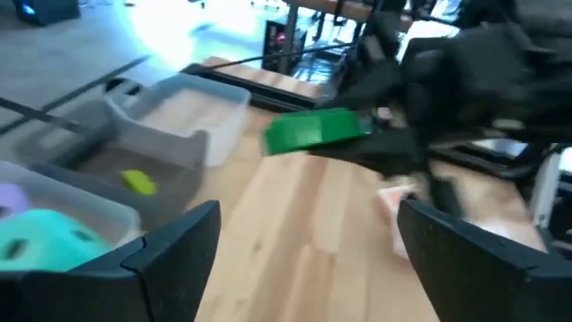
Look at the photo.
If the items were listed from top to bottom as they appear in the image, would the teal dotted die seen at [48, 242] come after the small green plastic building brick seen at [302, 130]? yes
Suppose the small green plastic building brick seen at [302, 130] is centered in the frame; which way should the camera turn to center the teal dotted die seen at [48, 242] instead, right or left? left
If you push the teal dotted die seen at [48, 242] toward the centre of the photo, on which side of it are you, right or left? left
